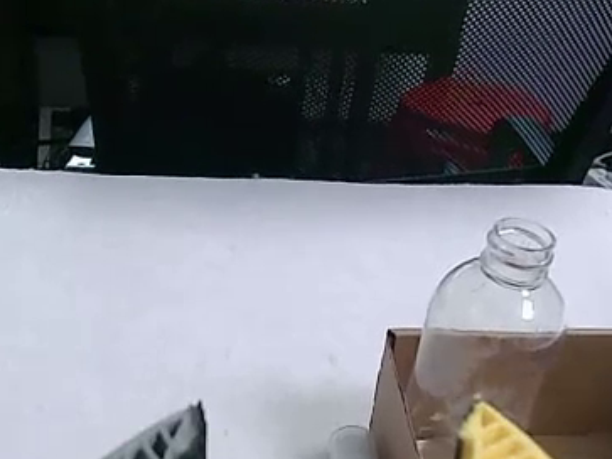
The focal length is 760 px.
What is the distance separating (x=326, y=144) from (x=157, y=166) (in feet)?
0.579

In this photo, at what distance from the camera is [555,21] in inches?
28.35

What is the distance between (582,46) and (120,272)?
1.662 feet

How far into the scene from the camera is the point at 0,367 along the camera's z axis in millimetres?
371

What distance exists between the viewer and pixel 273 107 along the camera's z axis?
2.482ft

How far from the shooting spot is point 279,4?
2.291 feet

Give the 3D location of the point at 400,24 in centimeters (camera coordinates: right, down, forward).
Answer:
(8.6, -18.8, 71.7)

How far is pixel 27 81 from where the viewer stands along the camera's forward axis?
7.026 feet

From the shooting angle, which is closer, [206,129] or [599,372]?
[599,372]

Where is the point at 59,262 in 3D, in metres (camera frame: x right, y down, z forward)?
(-0.148, 0.020, 0.449)

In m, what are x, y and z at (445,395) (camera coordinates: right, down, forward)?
(0.054, 0.064, 0.296)

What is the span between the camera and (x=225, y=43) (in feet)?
2.353

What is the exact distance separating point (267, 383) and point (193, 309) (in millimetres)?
71

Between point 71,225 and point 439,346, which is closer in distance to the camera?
point 439,346

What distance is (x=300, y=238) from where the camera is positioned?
48.2cm

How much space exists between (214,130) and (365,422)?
46.7 centimetres

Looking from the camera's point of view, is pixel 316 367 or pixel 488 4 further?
pixel 488 4

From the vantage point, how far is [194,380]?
1.212 ft

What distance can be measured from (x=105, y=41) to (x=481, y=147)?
384 millimetres

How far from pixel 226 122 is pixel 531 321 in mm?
535

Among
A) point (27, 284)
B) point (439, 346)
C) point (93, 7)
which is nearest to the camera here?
point (439, 346)

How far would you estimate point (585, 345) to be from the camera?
0.314 m

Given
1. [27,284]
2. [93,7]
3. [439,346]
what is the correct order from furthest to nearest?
1. [93,7]
2. [27,284]
3. [439,346]
